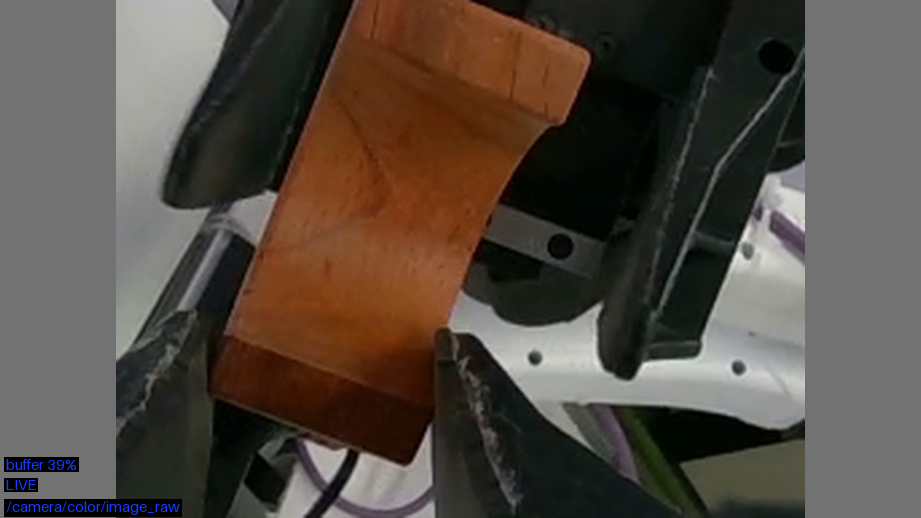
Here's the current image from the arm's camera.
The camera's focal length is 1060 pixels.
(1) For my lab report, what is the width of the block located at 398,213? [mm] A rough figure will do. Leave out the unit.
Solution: 28
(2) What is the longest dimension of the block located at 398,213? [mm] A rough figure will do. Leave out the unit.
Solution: 62
